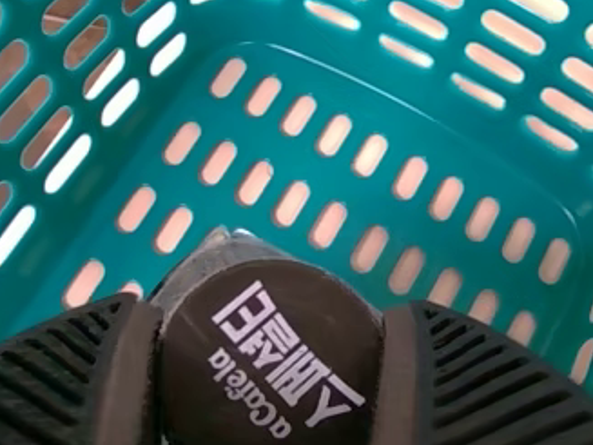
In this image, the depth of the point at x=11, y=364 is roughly 105 mm.
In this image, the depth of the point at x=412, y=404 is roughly 95 mm.
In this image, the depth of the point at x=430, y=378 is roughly 101 mm.
